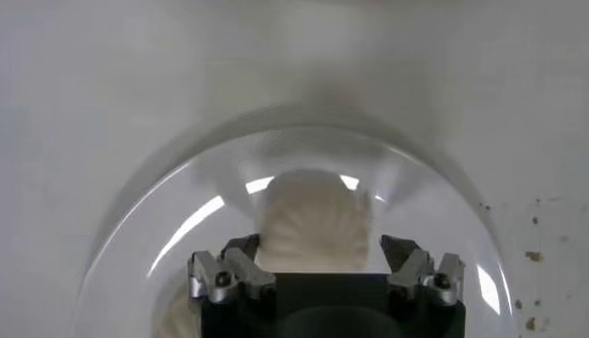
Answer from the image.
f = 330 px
The point at (339, 204) lies at roughly 24 cm from the camera.
The point at (118, 290) sits 23 cm from the camera.
Seen from the camera, of the point at (140, 269) and the point at (545, 311) the further one is the point at (545, 311).
In this image, the depth of the point at (18, 21) is roughly 24 cm.
The z-distance from the camera to the baozi at (314, 222) is 24 cm.
A straight line from the point at (545, 311) to the baozi at (314, 222) would be 21 cm long.
The point at (340, 116) lies at roughly 25 cm from the camera.
The actual distance between the point at (118, 290) and the point at (140, 269) is close to 2 cm.
